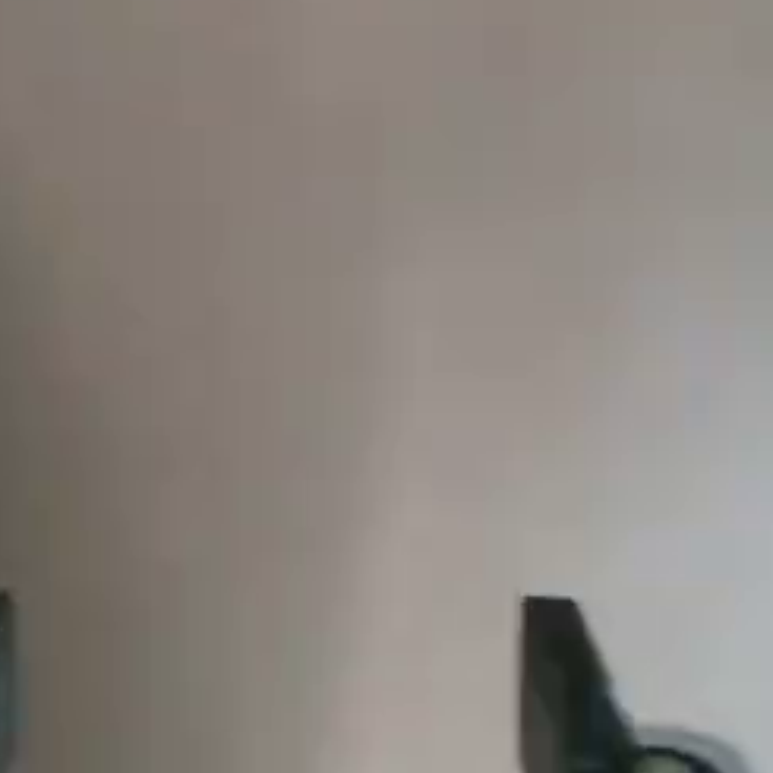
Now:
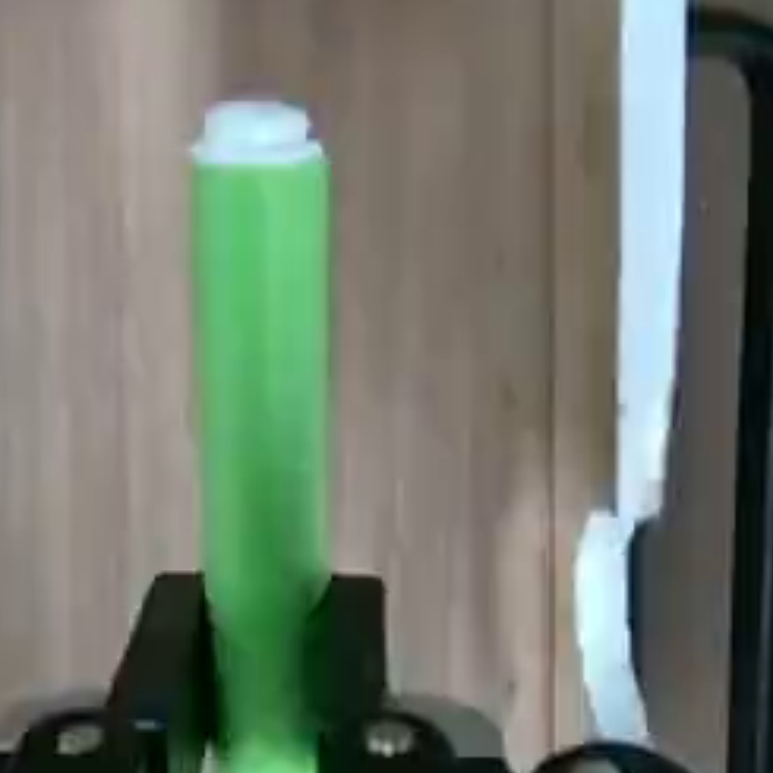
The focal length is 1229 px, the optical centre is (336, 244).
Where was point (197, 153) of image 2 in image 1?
out of view
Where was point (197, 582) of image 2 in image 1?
on the gripper
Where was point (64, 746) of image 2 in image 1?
on the gripper
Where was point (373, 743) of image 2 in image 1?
on the gripper
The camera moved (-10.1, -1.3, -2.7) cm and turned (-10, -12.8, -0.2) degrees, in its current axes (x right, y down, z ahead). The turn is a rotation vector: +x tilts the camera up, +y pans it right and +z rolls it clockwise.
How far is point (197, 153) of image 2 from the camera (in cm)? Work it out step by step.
Match in image 1: out of view, so can't triangulate
Depth by eye ≈ 13.6 cm
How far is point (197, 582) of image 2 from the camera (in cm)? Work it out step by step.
Match in image 1: it moves with the camera, so can't triangulate
Depth by eye ≈ 14.5 cm
